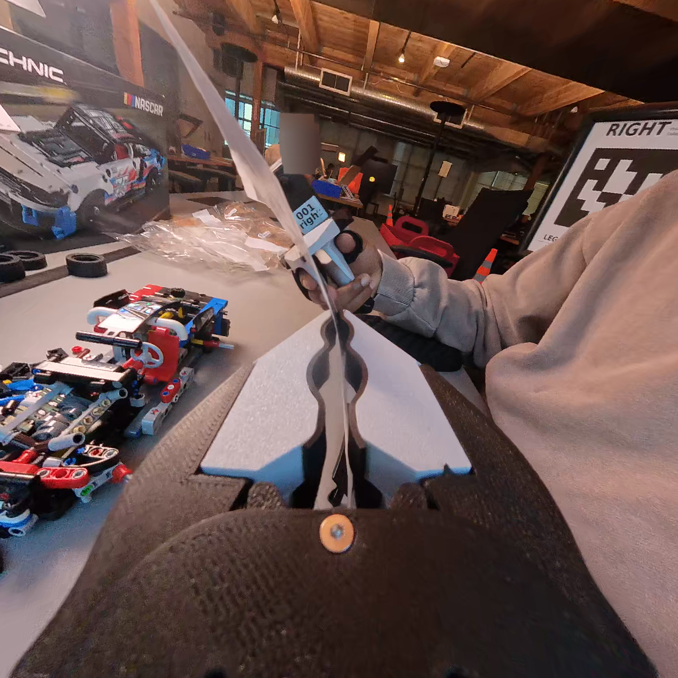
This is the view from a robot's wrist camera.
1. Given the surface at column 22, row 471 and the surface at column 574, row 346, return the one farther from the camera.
surface at column 574, row 346
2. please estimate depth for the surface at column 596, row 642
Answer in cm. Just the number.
4.1
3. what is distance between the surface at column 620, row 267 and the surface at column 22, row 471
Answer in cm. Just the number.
47.0
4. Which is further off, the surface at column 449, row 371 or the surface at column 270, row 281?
surface at column 270, row 281
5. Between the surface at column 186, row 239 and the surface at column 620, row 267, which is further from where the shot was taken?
surface at column 186, row 239
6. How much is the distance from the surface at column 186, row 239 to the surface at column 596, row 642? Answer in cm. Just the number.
61.5
